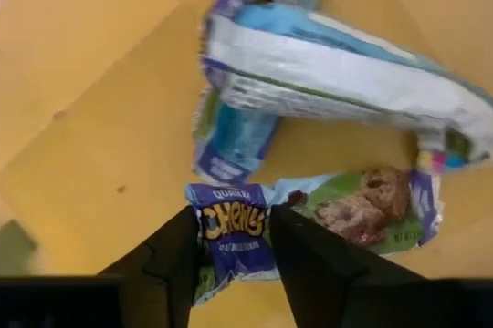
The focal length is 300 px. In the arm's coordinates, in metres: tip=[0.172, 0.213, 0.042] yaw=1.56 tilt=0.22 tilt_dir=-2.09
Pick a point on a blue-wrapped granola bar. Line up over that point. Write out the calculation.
Blue-wrapped granola bar: pixel (235, 231)
Where the gripper would land: (235, 216)
Offset right in the image ≈ 0.001 m
Offset up in the image ≈ 0.000 m
Image right, in the arm's axes = (cos(yaw), sin(yaw)) = (cos(1.56), sin(1.56)) = (0.011, 1.000)
Image up, in the arm's axes = (-sin(yaw), cos(yaw)) = (-1.000, 0.011)
Move = offset right * image right + offset up * image up = 0.001 * (0.011, 1.000) + 0.000 * (-1.000, 0.011) = (0.000, 0.001) m
Goal = tip + move = (0.172, 0.213) + (0.000, 0.001) = (0.172, 0.214) m
Distance to move = sqrt(0.000^2 + 0.001^2) = 0.001 m
Lined up to begin with (within 0.02 m)? 0.001 < 0.02, so yes
